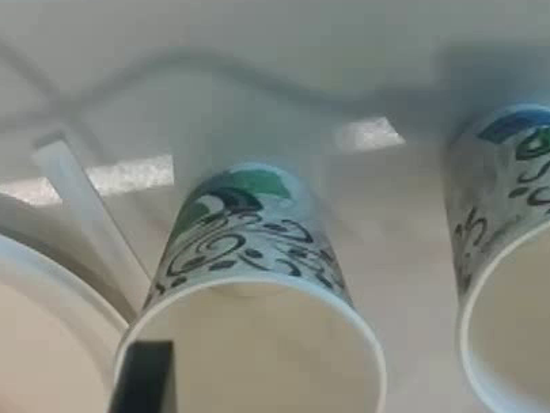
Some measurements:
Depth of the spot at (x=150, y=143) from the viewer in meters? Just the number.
0.394
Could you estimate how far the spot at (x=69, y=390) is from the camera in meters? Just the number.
0.449
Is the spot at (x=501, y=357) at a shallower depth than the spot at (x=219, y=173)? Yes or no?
yes
